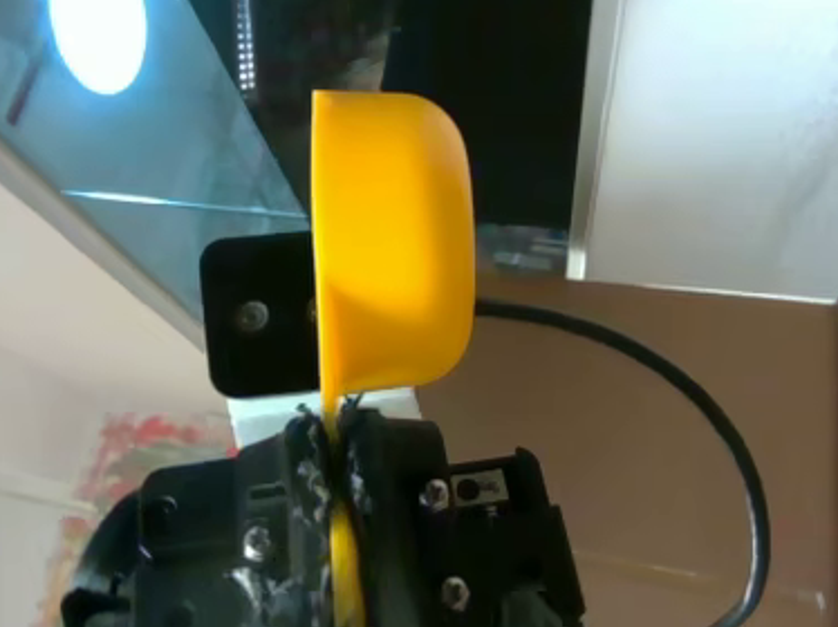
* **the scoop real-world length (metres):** 0.053
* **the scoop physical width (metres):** 0.027
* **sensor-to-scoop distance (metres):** 0.124
